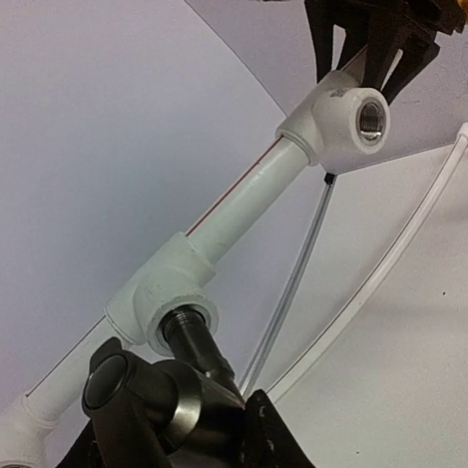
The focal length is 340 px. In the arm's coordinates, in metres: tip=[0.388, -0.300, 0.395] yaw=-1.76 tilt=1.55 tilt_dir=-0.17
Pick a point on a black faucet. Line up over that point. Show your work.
Black faucet: pixel (186, 394)
Where the gripper would land: (189, 405)
Offset right in the picture: about 0.011 m
Offset up in the picture: about -0.008 m, ignoring height (the point only appears above the landing spot because of the viewpoint)
Picture right, in the arm's axes = (cos(yaw), sin(yaw)) = (cos(-1.76), sin(-1.76)) = (-0.188, -0.982)
Picture up, in the arm's axes = (-sin(yaw), cos(yaw)) = (0.982, -0.188)
Move = offset right * picture right + offset up * picture up = 0.011 * (-0.188, -0.982) + (-0.008) * (0.982, -0.188) = (-0.010, -0.009) m
Goal = tip + move = (0.388, -0.300) + (-0.010, -0.009) = (0.378, -0.309) m
Distance to move = sqrt((-0.010)^2 + (-0.009)^2) = 0.013 m
Already lined up (within 0.02 m)? 0.013 < 0.02, so yes
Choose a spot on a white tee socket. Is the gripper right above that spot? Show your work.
White tee socket: pixel (161, 300)
Where the gripper would land: (189, 405)
Offset right in the picture: about -0.019 m
Offset up in the picture: about 0.069 m
Picture right, in the arm's axes = (cos(yaw), sin(yaw)) = (cos(-1.76), sin(-1.76)) = (-0.188, -0.982)
Picture up, in the arm's axes = (-sin(yaw), cos(yaw)) = (0.982, -0.188)
Move = offset right * picture right + offset up * picture up = -0.019 * (-0.188, -0.982) + 0.069 * (0.982, -0.188) = (0.071, 0.006) m
Goal = tip + move = (0.388, -0.300) + (0.071, 0.006) = (0.459, -0.294) m
Distance to move = sqrt(0.071^2 + 0.006^2) = 0.071 m
Lined up (within 0.02 m)? 0.071 >= 0.02, so no
